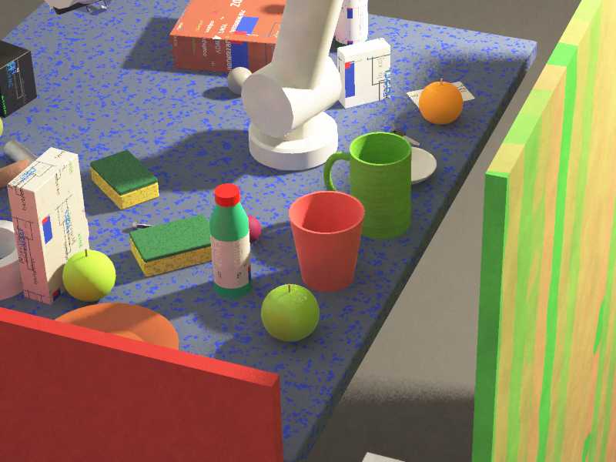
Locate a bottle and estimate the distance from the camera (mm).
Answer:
(230, 244), 1934 mm

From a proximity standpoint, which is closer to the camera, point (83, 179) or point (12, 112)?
point (83, 179)

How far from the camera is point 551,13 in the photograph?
157.23 inches

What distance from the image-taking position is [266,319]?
1.884 meters

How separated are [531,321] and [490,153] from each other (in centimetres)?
183.0

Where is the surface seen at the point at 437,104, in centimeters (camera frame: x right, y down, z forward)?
(18.0, -17.6, 226.1)

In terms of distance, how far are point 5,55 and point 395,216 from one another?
65.0cm

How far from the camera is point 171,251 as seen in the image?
6.609 feet

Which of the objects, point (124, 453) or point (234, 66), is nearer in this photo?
point (124, 453)

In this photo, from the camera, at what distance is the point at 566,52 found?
1603 millimetres

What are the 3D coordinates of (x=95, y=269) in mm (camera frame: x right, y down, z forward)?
(-254, 46, 1948)

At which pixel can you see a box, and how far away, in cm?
[48, 222], 192.6 cm

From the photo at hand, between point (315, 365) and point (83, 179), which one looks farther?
point (83, 179)

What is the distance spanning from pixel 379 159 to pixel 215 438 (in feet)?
1.827

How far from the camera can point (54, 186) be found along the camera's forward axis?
191.9 cm

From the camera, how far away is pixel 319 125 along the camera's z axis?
223.7 cm

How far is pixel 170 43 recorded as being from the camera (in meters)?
2.425

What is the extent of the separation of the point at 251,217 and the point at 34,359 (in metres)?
0.440

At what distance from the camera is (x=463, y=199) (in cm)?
334.2
